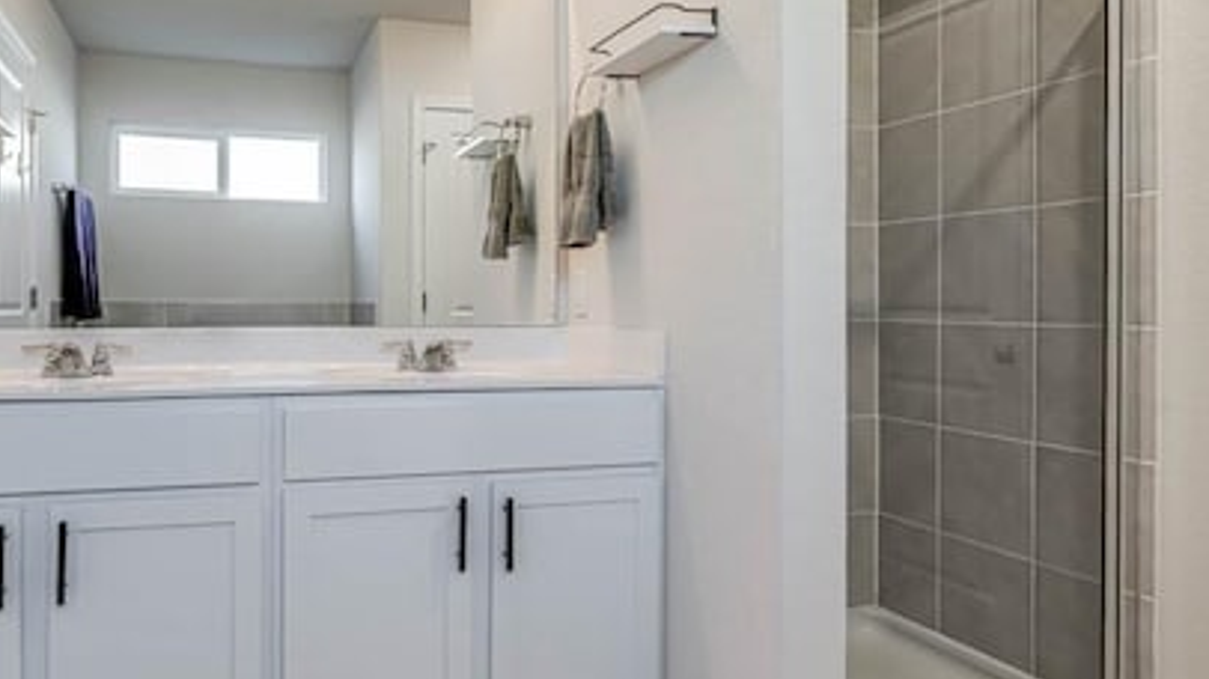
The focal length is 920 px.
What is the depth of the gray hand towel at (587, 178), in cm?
225.2
